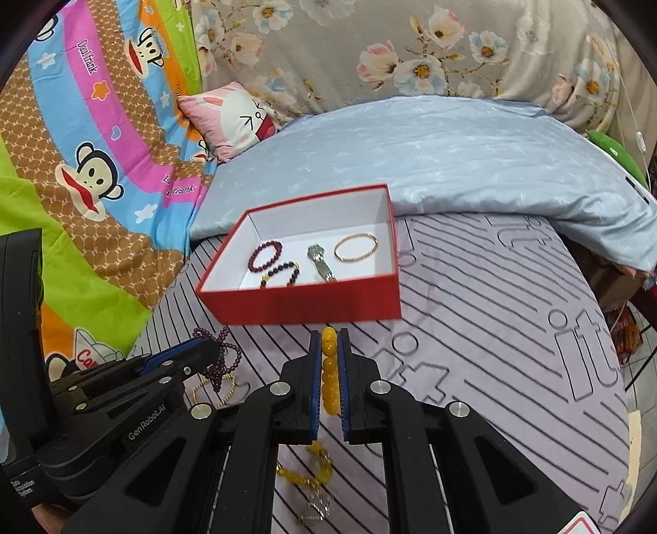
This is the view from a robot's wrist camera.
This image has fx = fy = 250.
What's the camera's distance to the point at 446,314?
0.238 meters

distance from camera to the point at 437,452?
0.063 meters

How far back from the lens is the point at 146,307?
0.414 meters

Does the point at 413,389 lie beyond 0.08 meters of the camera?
yes

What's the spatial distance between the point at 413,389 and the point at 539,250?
0.254 meters

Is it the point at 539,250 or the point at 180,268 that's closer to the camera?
the point at 539,250

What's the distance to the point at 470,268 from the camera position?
0.269 meters

